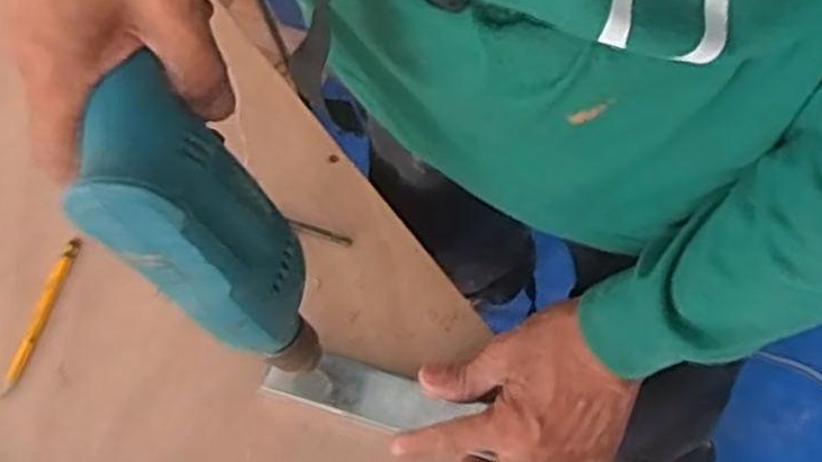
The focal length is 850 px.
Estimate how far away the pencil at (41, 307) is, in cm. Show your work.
Opposite edges: (74, 237), (4, 394)
Real size across the line of sight ≈ 12.4 cm
Apparent size = √((74 − 4)² + (394 − 237)²) = 172 px
Depth = focal length × real size ÷ apparent size = 850 × 12.4 ÷ 172 = 61.3 cm
